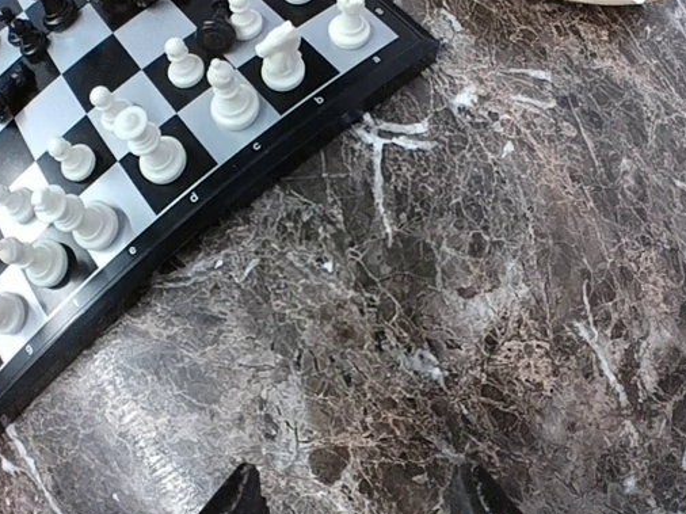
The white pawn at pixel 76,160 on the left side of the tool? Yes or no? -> Yes
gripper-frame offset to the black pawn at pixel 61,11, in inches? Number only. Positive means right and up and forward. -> -5.8, 4.6, 5.8
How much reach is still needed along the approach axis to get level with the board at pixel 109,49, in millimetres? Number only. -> 143
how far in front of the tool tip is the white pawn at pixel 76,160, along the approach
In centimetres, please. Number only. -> 10.1
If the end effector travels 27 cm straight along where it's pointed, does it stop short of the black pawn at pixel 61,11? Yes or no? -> No
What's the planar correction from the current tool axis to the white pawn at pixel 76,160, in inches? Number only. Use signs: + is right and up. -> -4.5, 2.0
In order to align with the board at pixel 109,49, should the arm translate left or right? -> left
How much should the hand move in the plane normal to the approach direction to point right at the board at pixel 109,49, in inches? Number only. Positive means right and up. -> -4.6, 3.7
